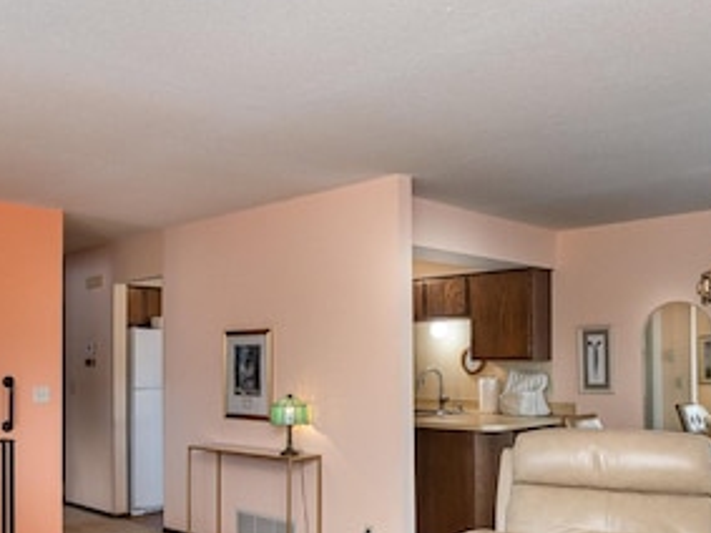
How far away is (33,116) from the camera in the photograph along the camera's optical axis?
3463 millimetres

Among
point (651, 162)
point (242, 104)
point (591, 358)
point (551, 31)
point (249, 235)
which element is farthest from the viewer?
point (591, 358)

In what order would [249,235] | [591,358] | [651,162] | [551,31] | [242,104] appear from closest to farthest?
[551,31]
[242,104]
[651,162]
[249,235]
[591,358]

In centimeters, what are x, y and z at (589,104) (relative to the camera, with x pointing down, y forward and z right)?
(-70, 355, 104)

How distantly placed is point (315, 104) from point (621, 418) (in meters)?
4.33

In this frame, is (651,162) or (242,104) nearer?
(242,104)

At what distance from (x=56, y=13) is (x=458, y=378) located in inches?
227

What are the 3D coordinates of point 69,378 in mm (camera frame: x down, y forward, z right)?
(1098, 6996, -2803)

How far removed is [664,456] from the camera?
288 centimetres

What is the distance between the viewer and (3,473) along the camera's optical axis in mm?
4523

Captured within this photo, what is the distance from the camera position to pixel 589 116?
3.73m

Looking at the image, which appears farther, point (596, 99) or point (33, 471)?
point (33, 471)

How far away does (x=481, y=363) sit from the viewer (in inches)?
283

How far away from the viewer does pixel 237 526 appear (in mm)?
5347

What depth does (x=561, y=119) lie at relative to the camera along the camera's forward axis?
3.75 meters

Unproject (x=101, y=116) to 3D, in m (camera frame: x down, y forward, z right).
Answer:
(-0.68, 3.50, -1.19)

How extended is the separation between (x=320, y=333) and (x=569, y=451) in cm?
229

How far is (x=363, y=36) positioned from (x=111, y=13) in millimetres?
857

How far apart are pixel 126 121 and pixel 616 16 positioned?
2150 millimetres

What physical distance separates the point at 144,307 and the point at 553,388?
3.87 metres

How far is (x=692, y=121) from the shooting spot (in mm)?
3855

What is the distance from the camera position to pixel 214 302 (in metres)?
5.76
